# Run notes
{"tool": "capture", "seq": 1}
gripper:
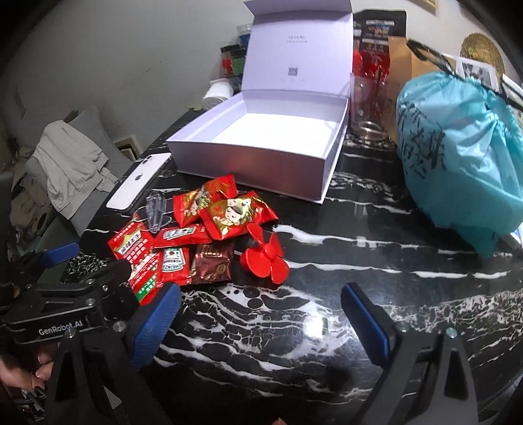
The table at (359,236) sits 18.6 centimeters from the camera.
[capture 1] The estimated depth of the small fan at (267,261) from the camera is 15.7 centimeters.
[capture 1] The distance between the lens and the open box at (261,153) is 19.8 centimeters.
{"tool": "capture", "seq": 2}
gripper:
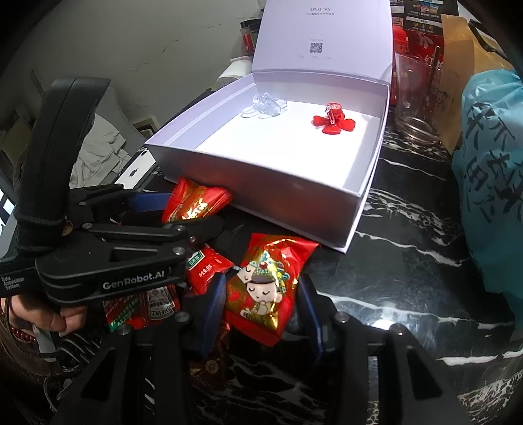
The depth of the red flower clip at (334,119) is 20.7 centimeters.
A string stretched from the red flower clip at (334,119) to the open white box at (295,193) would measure 15.6 centimeters.
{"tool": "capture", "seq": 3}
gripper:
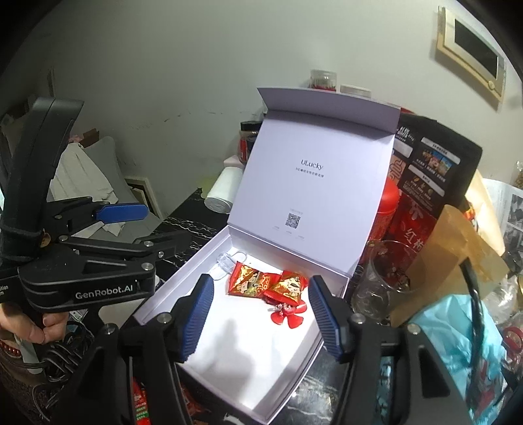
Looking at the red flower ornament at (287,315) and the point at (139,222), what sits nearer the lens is the red flower ornament at (287,315).
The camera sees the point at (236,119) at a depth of 54.9 centimeters.
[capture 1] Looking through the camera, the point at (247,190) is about 24.7 centimeters away.
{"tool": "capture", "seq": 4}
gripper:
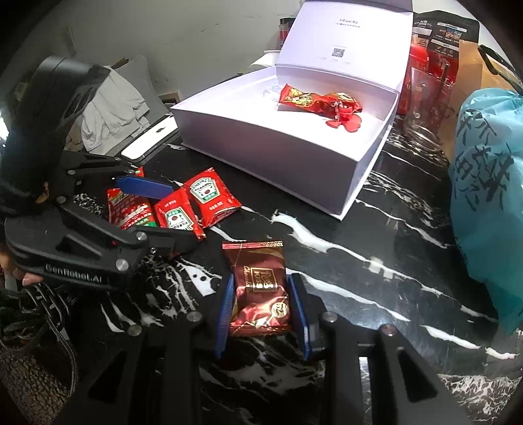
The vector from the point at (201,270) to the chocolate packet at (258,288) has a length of 5.5 centimeters.
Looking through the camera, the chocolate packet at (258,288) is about 11.0 centimeters away.
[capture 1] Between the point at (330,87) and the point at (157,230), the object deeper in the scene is the point at (330,87).
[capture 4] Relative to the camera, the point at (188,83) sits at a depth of 73.4 centimeters.
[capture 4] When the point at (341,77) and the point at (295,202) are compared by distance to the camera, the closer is the point at (295,202).
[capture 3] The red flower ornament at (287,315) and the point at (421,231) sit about 23.7 centimeters from each other.
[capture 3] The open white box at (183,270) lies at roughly 29.4 centimeters from the camera.
